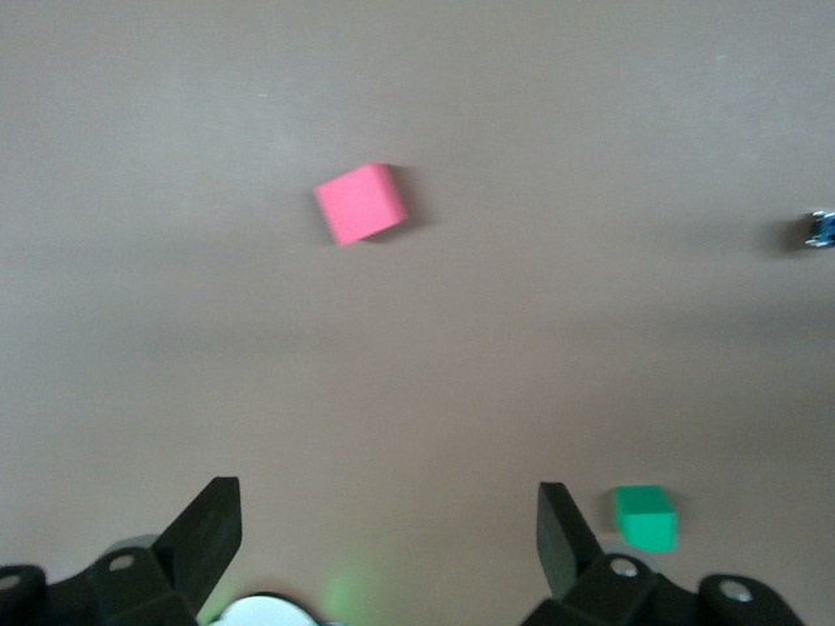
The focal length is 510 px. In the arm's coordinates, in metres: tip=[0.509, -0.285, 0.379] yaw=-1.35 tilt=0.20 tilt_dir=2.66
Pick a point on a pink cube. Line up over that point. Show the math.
Pink cube: pixel (360, 202)
Where the gripper would land: (459, 288)
Gap right in the image: about -0.087 m
Gap up in the image: about 0.092 m
Image right, in the arm's axes = (cos(yaw), sin(yaw)) = (cos(-1.35), sin(-1.35)) = (0.219, -0.976)
Image up, in the arm's axes = (-sin(yaw), cos(yaw)) = (0.976, 0.219)
Move = gap right * image right + gap up * image up = -0.087 * (0.219, -0.976) + 0.092 * (0.976, 0.219) = (0.071, 0.105) m
Target = tip + move = (0.509, -0.285) + (0.071, 0.105) = (0.580, -0.180) m
Length of the move = sqrt(0.071^2 + 0.105^2) = 0.127 m
Already lined up (within 0.02 m)? 0.127 >= 0.02, so no
